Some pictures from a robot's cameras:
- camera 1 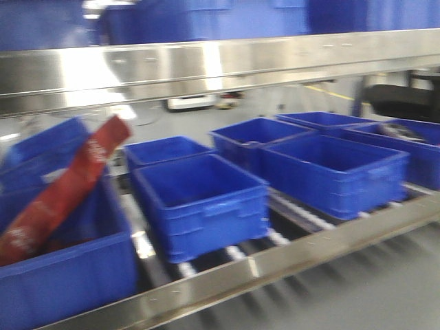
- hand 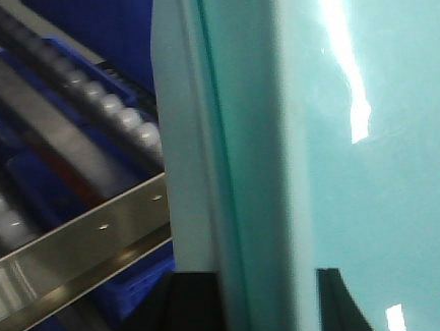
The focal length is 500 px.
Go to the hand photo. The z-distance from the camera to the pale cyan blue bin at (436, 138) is 19.5 centimeters.
